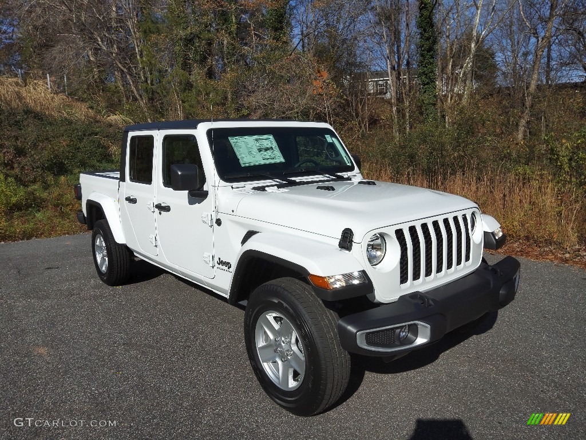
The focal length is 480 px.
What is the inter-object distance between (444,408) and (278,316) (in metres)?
1.23

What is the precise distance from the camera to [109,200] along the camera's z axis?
563 cm

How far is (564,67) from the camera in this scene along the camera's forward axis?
22484 mm

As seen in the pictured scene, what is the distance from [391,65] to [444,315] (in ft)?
75.7

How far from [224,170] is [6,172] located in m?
10.9

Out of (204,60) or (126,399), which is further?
(204,60)

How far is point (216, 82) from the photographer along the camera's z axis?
17484mm

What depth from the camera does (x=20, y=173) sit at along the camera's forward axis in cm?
1274

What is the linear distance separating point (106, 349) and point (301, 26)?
19794 mm

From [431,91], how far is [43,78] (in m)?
18.2

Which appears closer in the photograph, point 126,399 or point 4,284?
point 126,399

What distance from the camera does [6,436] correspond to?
117 inches

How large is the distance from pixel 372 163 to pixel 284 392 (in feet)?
26.5

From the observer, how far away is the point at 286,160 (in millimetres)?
4395

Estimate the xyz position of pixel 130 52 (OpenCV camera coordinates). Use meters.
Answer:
(-7.37, -7.57, 21.88)

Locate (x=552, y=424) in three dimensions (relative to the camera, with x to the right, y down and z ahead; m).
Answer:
(1.58, 1.24, 2.94)

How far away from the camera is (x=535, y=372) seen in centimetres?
359

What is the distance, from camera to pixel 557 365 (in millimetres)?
3664

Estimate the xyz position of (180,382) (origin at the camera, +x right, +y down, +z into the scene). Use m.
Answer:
(-0.83, 1.20, 3.57)

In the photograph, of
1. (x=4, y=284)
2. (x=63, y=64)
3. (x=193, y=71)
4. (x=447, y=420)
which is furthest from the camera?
(x=63, y=64)

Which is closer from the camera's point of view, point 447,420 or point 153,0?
point 447,420

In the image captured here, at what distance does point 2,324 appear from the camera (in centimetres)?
474

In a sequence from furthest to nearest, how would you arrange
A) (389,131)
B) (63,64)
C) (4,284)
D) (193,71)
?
(63,64)
(193,71)
(389,131)
(4,284)
